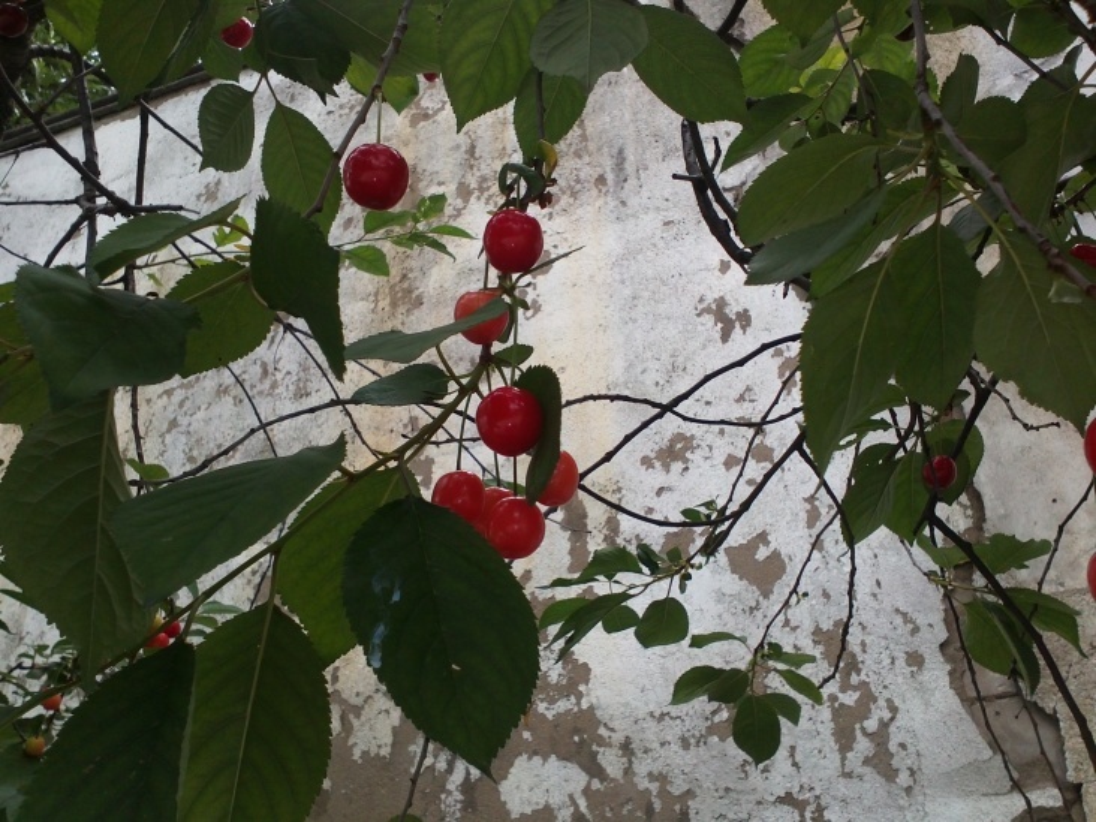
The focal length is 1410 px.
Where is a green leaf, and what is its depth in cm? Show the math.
Pixel: (442, 626)
Opposite edges: (385, 506), (496, 752)
Size in the image = √((496 − 385)² + (752 − 506)²) = 270 px
Physical size ≈ 6.3 cm
Depth = focal length × physical size ÷ size in the image = 1410 × 6.3 ÷ 270 = 32.9 cm
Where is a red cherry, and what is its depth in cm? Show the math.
Pixel: (509, 421)
Opposite edges: (508, 385), (511, 455)
Size in the image = √((511 − 508)² + (455 − 385)²) = 70 px
Physical size ≈ 2.0 cm
Depth = focal length × physical size ÷ size in the image = 1410 × 2.0 ÷ 70 = 40.3 cm
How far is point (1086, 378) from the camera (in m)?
0.38
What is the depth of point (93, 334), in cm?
31.2
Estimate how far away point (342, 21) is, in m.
0.52
